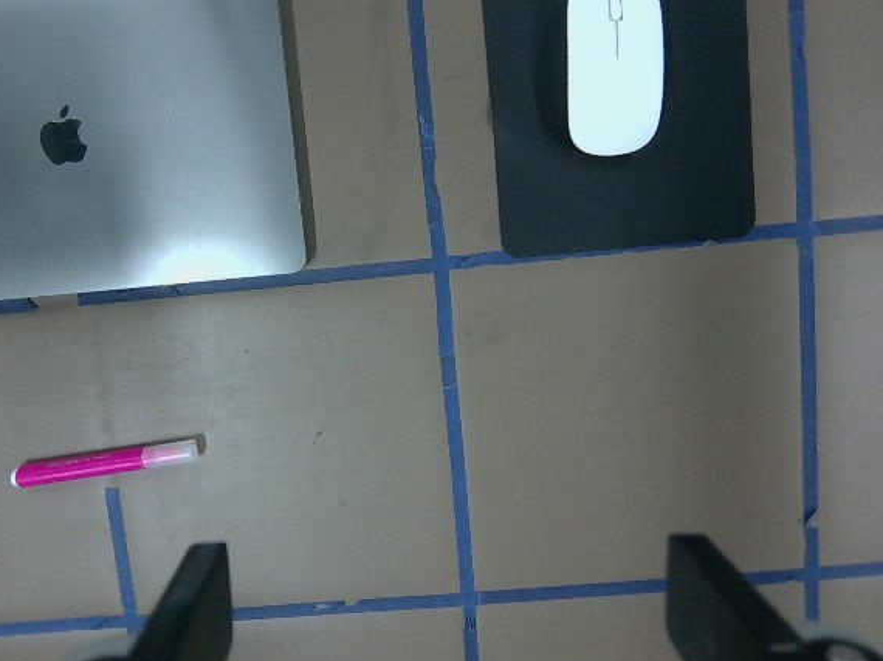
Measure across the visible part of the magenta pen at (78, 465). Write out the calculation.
Actual size ≈ 13.6 cm
Edges: (12, 476), (197, 448)
Size in pixels = √((197 - 12)² + (476 - 448)²) = 187 px
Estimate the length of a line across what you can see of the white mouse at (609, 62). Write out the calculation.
Actual size ≈ 5.9 cm
Edges: (567, 62), (663, 62)
Size in pixels = 663 - 567 = 96 px
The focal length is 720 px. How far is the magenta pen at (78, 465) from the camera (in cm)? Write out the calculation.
Depth = focal length · actual size / size in pixels = 720 · 13.6 / 187 = 52.4 cm
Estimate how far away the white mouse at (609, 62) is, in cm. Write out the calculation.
Depth = focal length · actual size / size in pixels = 720 · 5.9 / 96 = 44.2 cm
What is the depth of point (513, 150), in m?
0.472
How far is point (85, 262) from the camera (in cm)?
49.0
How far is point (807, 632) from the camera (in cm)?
50.4
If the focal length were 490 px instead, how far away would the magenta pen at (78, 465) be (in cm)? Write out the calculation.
Depth = focal length · actual size / size in pixels = 490 · 13.6 / 187 = 35.6 cm
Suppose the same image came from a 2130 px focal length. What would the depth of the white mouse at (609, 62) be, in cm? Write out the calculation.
Depth = focal length · actual size / size in pixels = 2130 · 5.9 / 96 = 130.9 cm
